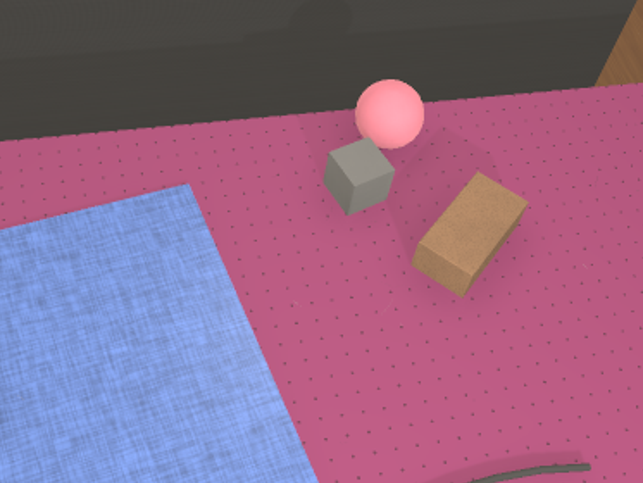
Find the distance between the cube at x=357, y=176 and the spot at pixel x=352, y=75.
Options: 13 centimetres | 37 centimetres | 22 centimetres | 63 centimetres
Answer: 37 centimetres
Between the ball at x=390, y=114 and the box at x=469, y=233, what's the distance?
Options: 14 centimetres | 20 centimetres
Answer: 14 centimetres
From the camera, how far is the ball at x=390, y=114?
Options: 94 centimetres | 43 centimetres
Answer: 94 centimetres
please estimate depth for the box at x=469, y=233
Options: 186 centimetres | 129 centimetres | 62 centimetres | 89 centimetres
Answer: 89 centimetres
